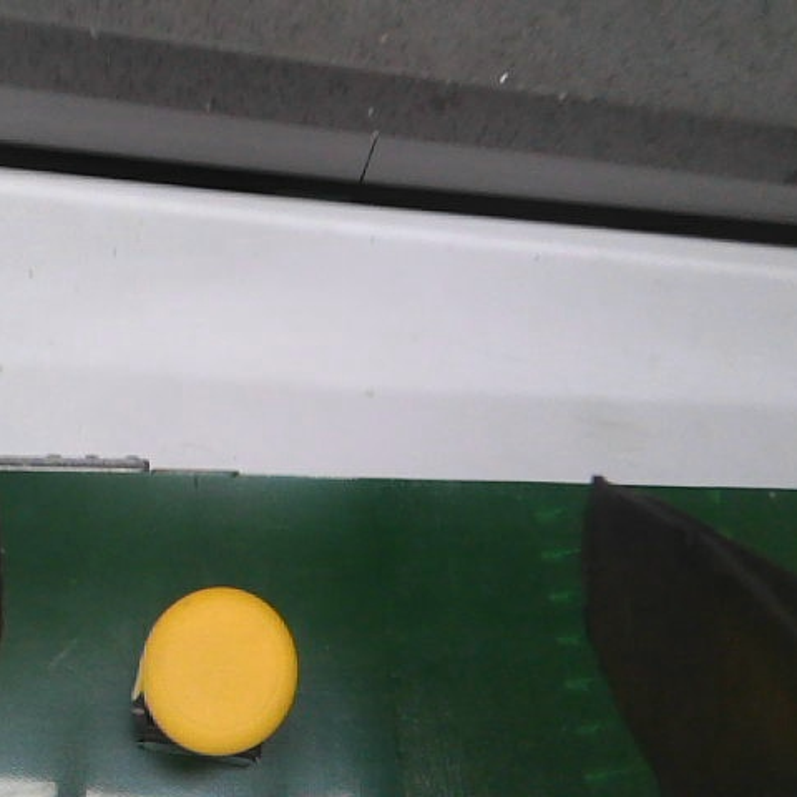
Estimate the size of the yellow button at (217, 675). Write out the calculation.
True size ≈ 4.0 cm
Endpoints: (199, 756), (238, 590)
Size in pixels = √((238 − 199)² + (756 − 590)²) = 171 px
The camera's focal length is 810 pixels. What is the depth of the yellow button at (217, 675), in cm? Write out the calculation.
Depth = focal length × true size / size in pixels = 810 × 4.0 / 171 = 18.9 cm
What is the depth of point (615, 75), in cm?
39.8
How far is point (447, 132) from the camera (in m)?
0.41
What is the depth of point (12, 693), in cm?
25.3
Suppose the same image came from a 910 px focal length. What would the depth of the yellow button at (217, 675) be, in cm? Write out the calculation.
Depth = focal length × true size / size in pixels = 910 × 4.0 / 171 = 21.3 cm
